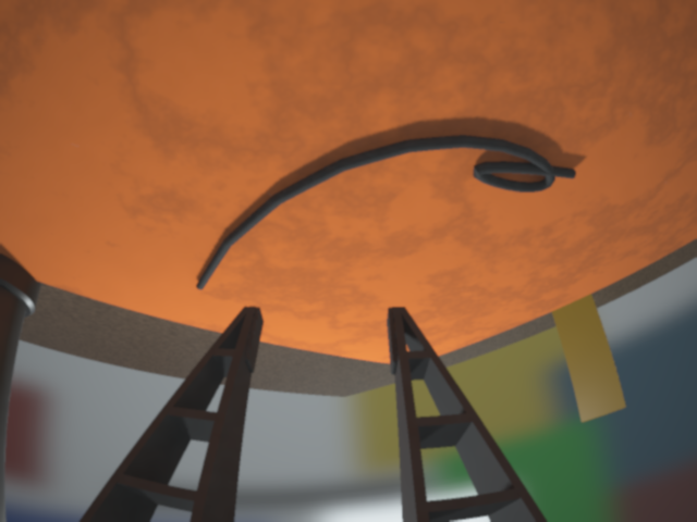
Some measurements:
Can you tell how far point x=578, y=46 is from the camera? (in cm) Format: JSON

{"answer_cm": 10.3}

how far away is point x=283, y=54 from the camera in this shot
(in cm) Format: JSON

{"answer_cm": 10.6}

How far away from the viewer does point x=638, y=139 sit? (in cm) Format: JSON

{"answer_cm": 14.6}

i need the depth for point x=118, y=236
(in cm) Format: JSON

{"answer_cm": 17.6}

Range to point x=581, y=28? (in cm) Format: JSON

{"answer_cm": 9.6}

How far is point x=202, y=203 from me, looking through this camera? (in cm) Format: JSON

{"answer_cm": 16.5}

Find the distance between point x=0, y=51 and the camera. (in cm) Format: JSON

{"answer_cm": 7.1}

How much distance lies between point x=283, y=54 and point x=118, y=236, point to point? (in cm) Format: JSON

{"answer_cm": 14.1}

